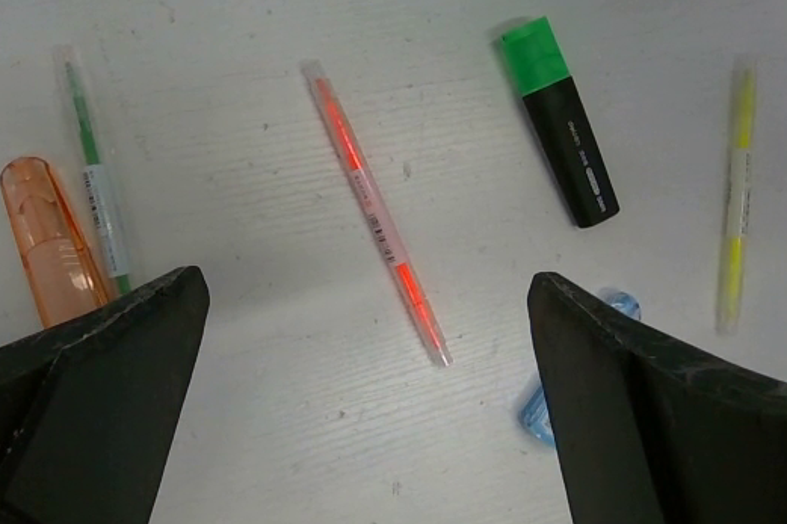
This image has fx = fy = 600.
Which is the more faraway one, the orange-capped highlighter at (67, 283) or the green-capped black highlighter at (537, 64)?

The green-capped black highlighter is the farther one.

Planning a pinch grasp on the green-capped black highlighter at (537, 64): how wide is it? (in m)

Best guess: 0.026 m.

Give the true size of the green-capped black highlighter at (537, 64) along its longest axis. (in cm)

Looks like 10.3 cm.

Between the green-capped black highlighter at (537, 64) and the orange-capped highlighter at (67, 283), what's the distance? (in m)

About 0.232 m.

